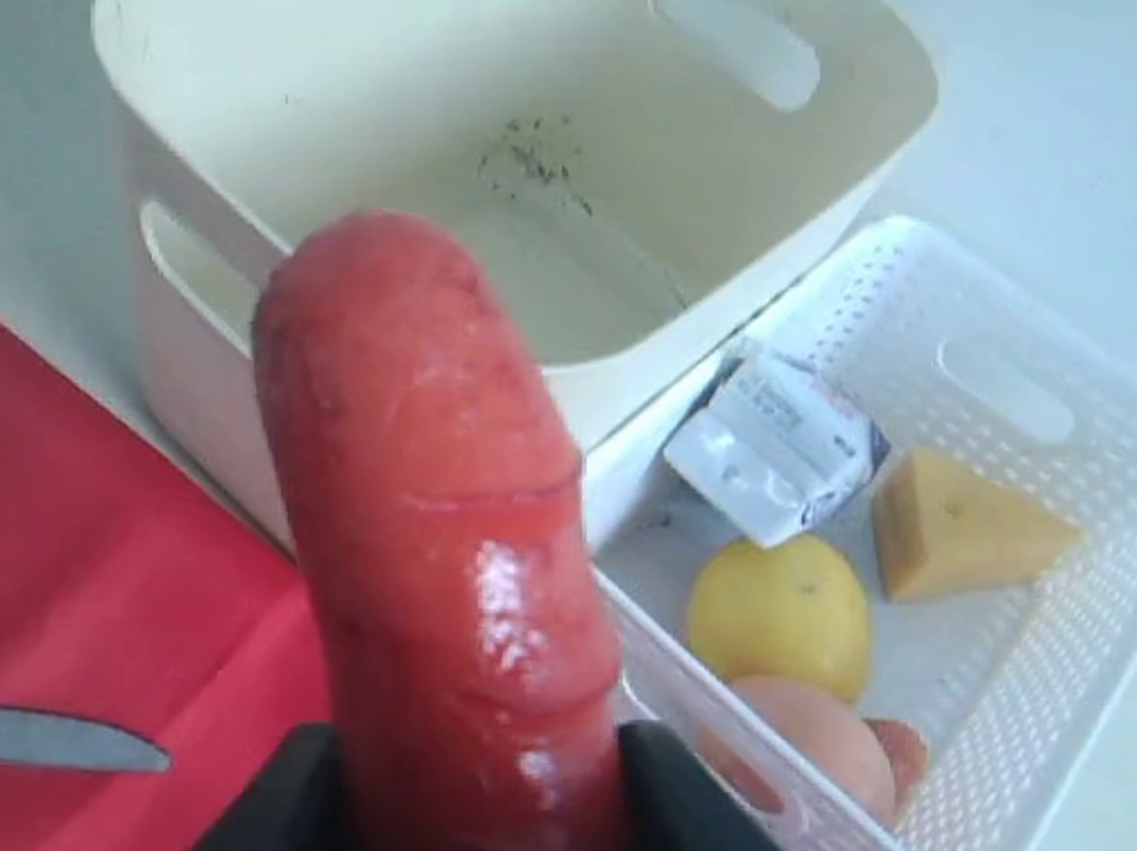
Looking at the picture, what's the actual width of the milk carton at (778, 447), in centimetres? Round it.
Probably around 5 cm.
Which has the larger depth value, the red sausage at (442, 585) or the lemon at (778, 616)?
The lemon lies farther out.
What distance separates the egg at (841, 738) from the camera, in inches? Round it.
12 in.
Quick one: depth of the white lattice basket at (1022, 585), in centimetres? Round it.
Maybe 44 cm.
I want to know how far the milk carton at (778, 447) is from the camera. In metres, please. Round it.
That's 0.34 m.
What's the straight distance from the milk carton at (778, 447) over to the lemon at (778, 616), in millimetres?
Just about 52 mm.
